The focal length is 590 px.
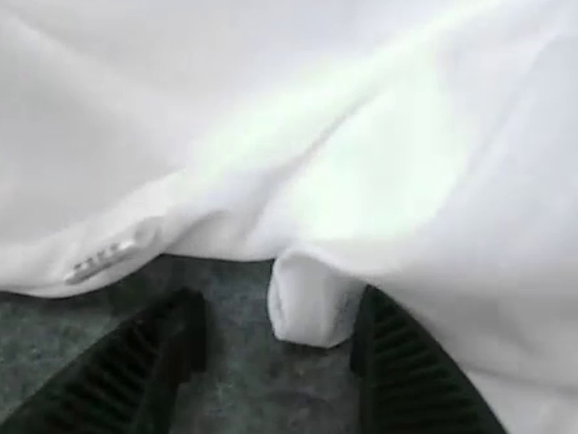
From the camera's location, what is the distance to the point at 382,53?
0.12 meters

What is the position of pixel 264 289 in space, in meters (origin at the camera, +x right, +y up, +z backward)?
(-0.005, -0.015, -0.124)

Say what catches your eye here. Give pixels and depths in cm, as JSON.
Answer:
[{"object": "rumpled white fabric shirt", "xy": [225, 56], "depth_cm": 12.1}, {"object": "pale strip-shaped label", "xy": [109, 254], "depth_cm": 12.1}]

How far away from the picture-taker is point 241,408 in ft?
0.42

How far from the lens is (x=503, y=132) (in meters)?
0.12

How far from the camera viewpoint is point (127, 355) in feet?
0.34

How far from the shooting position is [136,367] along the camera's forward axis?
3.96 inches

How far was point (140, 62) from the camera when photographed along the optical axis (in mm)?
120

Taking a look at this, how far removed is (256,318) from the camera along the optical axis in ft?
0.41

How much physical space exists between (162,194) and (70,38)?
0.120 ft

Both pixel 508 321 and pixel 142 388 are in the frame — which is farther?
pixel 508 321

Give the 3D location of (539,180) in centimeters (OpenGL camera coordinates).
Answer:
(4.9, 0.7, -12.1)

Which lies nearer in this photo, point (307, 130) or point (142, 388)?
point (142, 388)

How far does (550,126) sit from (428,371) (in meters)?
0.06

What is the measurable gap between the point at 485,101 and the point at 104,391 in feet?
0.30

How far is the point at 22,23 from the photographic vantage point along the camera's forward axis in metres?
0.12

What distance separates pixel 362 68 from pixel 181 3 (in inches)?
1.53
